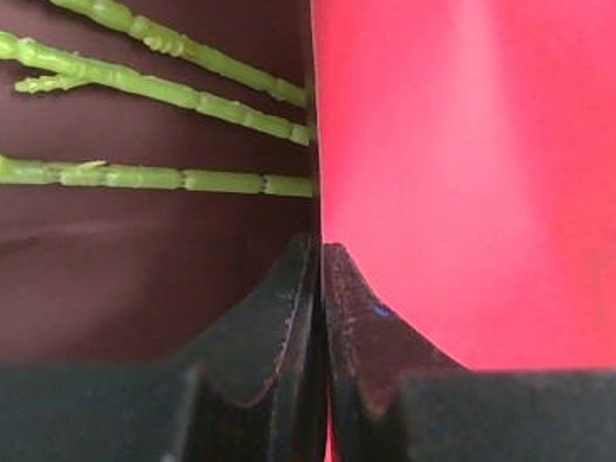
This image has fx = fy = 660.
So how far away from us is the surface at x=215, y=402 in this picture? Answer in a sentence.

Relative to the camera, the surface at x=215, y=402 sits at a depth of 1.4 in.

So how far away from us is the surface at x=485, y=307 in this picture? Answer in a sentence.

From where the picture was taken, the surface at x=485, y=307 is about 8.7 in away.

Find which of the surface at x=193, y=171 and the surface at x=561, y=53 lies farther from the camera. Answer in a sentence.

Comparing how far the surface at x=193, y=171 and the surface at x=561, y=53 are from the camera, the farther is the surface at x=561, y=53.

